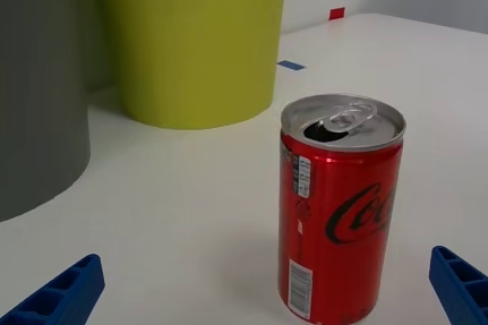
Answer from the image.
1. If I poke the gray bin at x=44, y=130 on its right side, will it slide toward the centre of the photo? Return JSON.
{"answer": "no"}
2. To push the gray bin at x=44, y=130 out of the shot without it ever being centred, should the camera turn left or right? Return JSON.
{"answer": "right"}
